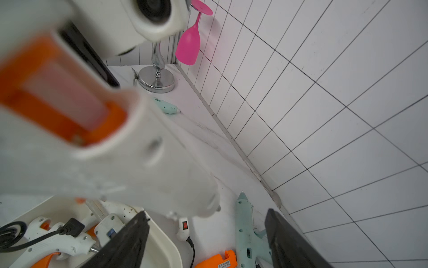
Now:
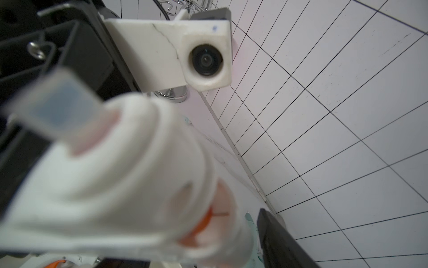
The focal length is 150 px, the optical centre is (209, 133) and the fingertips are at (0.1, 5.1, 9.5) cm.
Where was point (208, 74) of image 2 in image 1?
[158, 19]
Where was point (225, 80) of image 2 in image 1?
[176, 23]
